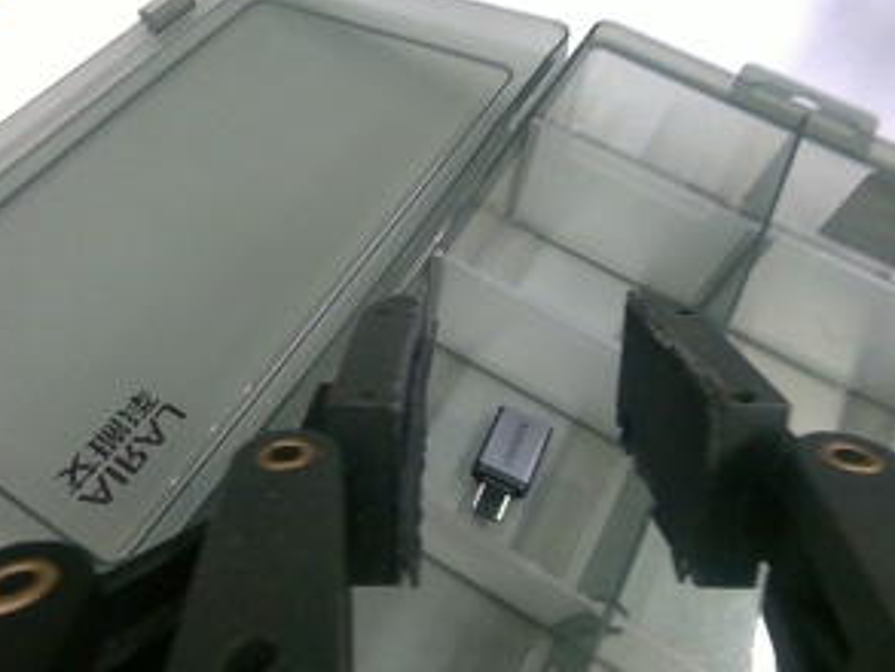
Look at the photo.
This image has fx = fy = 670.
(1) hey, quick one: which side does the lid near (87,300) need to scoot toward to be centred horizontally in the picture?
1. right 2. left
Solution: 1.
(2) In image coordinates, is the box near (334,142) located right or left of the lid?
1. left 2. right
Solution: 2.
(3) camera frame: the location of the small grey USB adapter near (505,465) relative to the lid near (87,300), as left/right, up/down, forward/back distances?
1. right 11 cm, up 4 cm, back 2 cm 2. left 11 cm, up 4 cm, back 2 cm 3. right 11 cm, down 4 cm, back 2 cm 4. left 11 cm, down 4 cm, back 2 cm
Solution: 3.
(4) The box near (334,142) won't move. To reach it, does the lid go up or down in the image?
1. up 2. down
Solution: 1.
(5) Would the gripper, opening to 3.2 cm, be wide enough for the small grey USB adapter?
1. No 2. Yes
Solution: 2.
